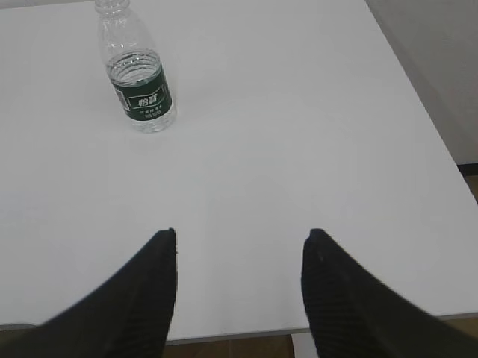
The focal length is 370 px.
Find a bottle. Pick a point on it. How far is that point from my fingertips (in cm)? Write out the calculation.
Where the fingertips would meet: pixel (237, 242), depth ~ 12.1 cm
Bottle: pixel (130, 57), depth ~ 39.8 cm
Forward = object depth - fingertip depth = 39.8 - 12.1 = 27.7 cm
Right of the fingertips ~ -11.8 cm
Down from the fingertips ~ -14.2 cm
Distance = sqrt(forward**2 + right**2 + down**2) = sqrt(27.7**2 + (-11.8)**2 + (-14.2)**2) = 33.3 cm
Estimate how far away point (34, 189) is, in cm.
41.4
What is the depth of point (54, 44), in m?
0.58
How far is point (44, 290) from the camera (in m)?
0.34
